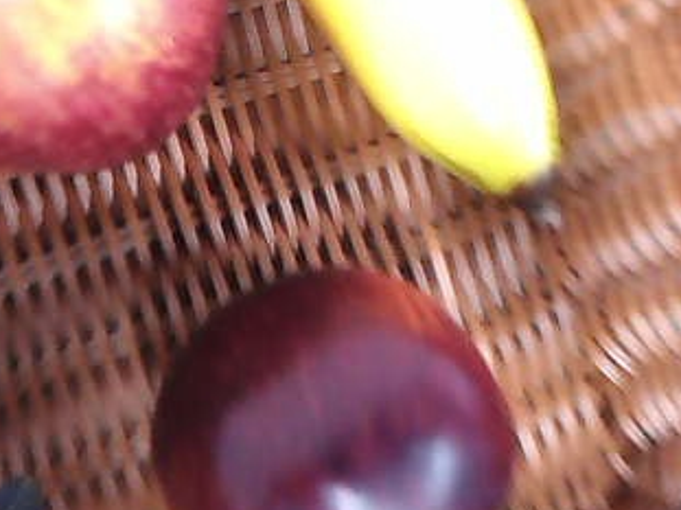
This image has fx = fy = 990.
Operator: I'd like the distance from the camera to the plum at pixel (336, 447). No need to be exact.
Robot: ~6 inches
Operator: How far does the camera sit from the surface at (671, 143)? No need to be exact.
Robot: ~7 inches
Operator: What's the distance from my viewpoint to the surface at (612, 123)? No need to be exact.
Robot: ~8 inches
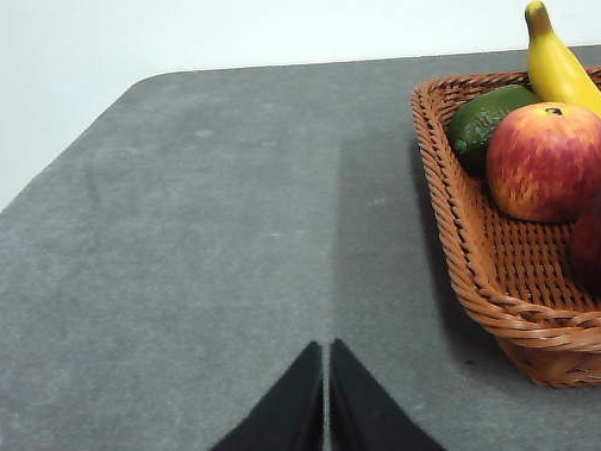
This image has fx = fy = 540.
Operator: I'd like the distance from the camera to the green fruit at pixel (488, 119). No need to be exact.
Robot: ~14 inches
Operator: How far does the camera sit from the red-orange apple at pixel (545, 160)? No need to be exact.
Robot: ~12 inches
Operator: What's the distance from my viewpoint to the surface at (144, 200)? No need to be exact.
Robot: ~17 inches
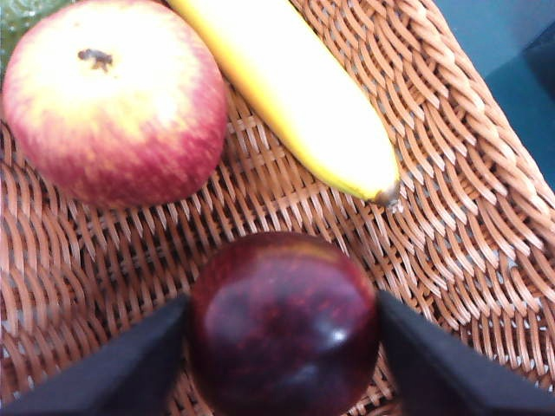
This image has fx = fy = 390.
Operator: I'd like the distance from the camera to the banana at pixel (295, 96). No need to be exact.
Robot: ~6 inches
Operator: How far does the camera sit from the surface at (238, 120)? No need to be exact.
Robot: ~7 inches
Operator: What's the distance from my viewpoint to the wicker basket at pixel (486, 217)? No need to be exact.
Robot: ~6 inches
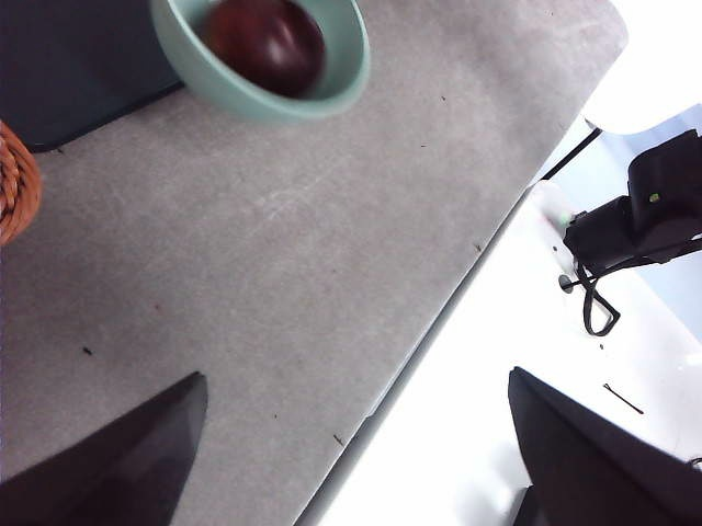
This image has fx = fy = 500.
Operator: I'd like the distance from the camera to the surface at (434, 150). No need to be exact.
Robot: ~18 inches
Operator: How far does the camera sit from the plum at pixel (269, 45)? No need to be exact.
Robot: ~11 inches
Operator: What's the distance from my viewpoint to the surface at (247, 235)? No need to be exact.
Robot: ~13 inches
